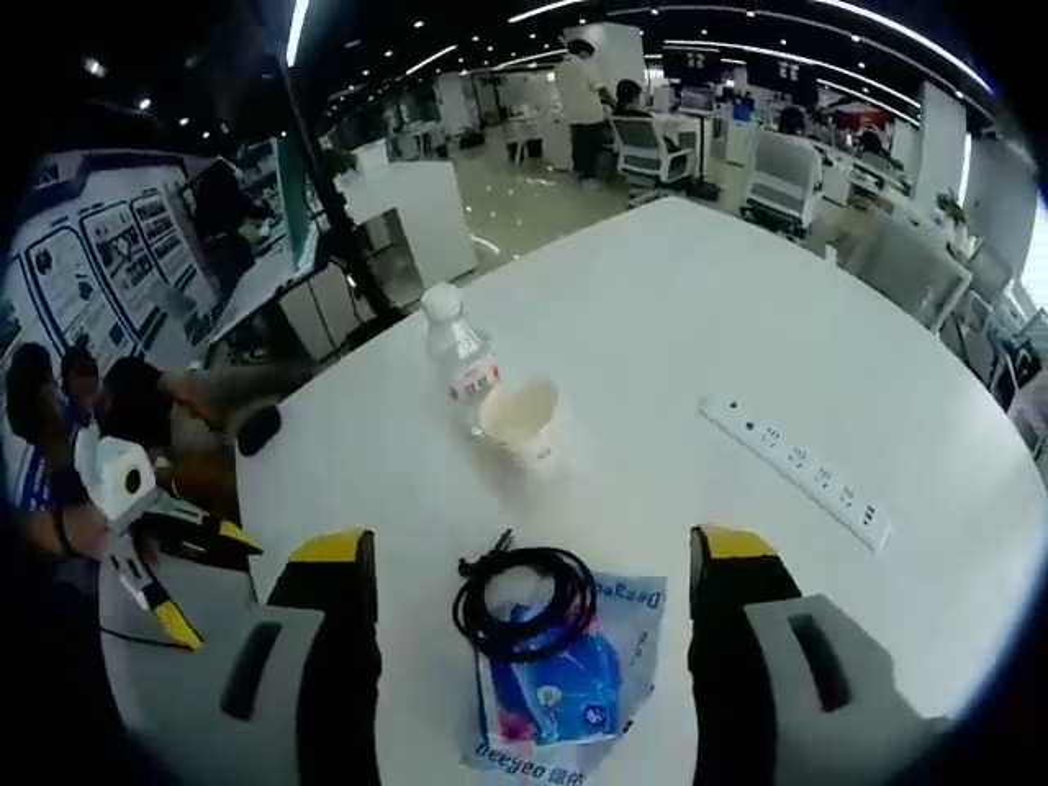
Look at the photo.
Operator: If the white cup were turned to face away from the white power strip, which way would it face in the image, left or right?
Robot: Left
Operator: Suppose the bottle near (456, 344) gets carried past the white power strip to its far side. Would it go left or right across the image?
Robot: Right
